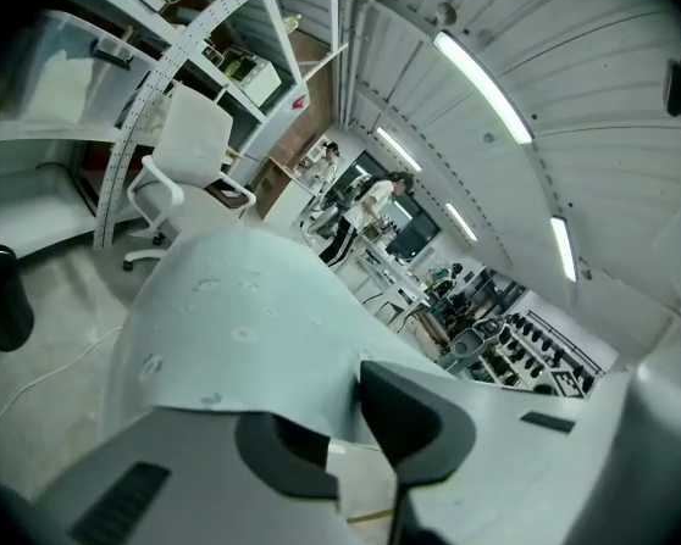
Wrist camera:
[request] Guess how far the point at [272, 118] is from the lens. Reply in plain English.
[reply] The point at [272, 118] is at a depth of 1258 mm.
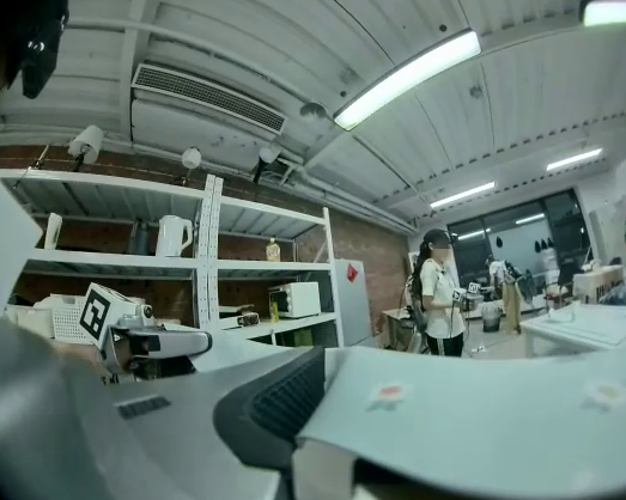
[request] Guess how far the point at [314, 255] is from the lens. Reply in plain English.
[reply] The point at [314, 255] is at a depth of 2360 mm.
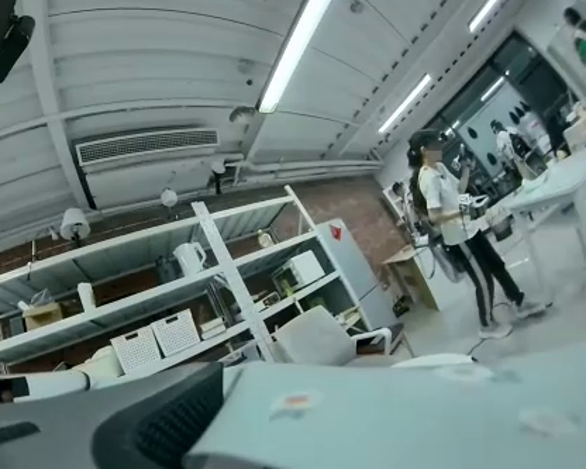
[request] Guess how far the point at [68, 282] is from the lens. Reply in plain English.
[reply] The point at [68, 282] is at a depth of 1008 mm.
